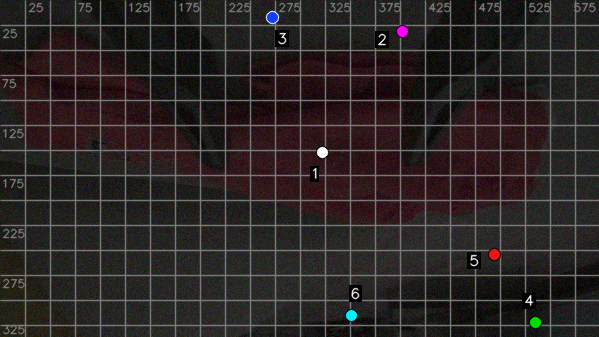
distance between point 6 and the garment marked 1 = 306.0 cm.
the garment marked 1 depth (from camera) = 25.6 cm.
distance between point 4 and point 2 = 263.9 cm.
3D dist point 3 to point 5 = 194.8 cm.
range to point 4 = 232.7 cm.
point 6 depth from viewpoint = 308.8 cm.
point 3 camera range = 22.4 cm.
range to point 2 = 23.5 cm.
